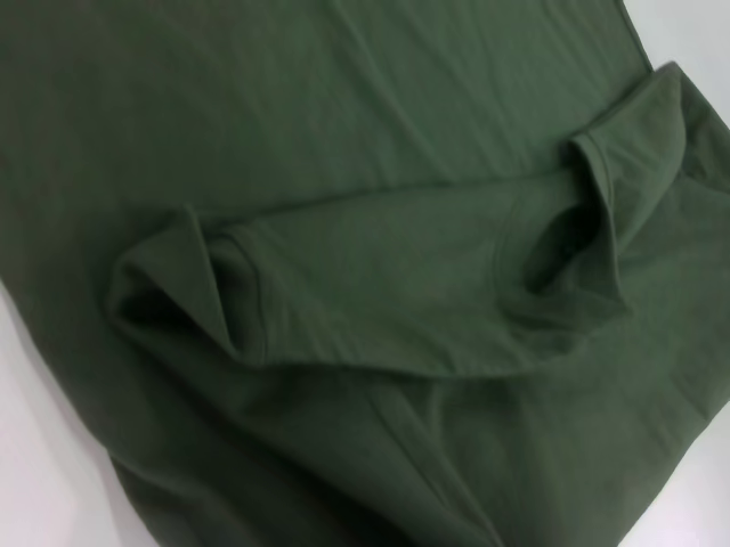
Out of the spot at pixel <462, 296> and the spot at pixel <51, 344>, the one further from the camera is the spot at pixel <462, 296>.
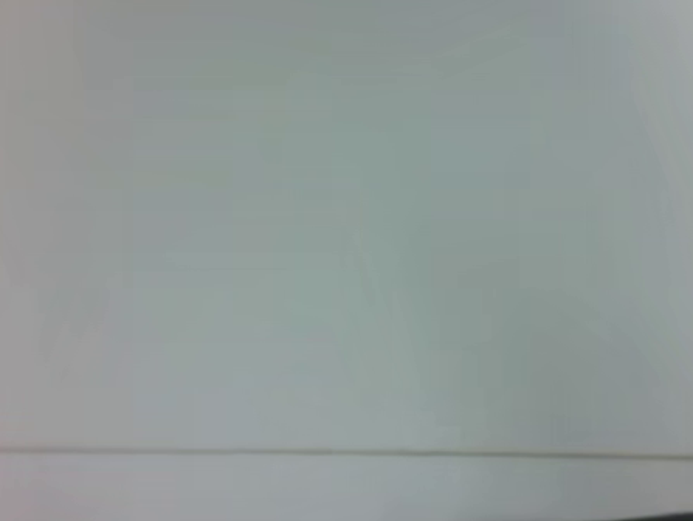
Out of the spot at pixel <664, 219> and the spot at pixel <270, 501>, the one further from the camera is the spot at pixel <664, 219>.
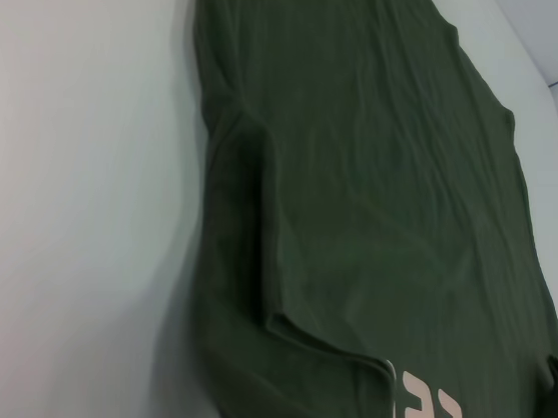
Out of the spot at pixel <140, 313> and the spot at pixel <462, 43>, the one further from the camera is the spot at pixel <462, 43>.
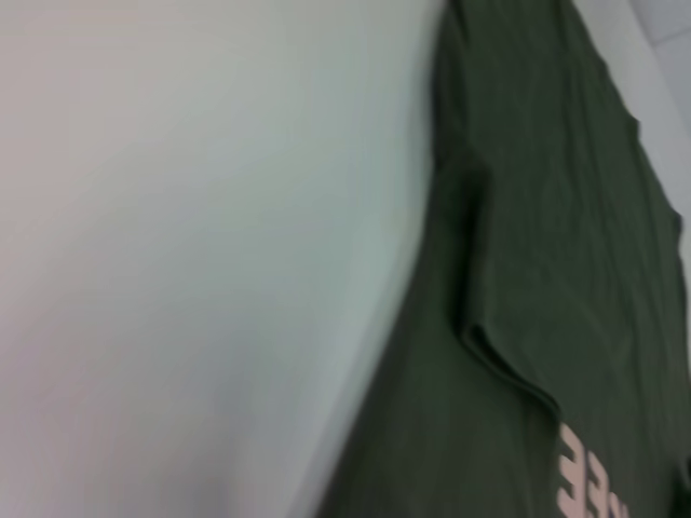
Out of the spot at pixel <96, 379> and the spot at pixel <303, 203>, the one further from the camera is the spot at pixel <303, 203>.
